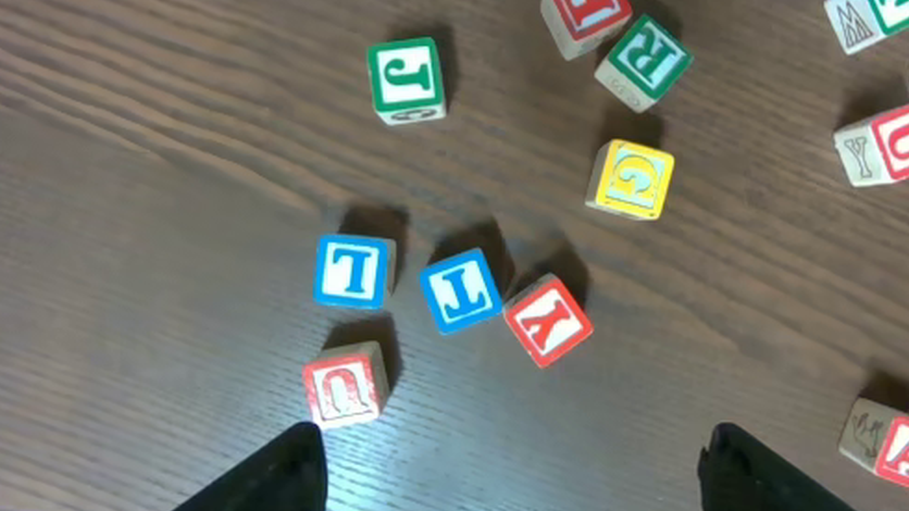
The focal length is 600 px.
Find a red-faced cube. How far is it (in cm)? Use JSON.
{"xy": [548, 321], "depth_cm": 26.8}
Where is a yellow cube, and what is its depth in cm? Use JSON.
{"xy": [635, 169], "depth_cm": 26.7}
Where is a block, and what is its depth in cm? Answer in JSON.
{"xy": [585, 8], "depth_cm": 26.4}
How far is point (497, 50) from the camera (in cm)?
29.3
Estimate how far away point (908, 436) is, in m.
0.277
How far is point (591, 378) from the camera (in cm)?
30.0
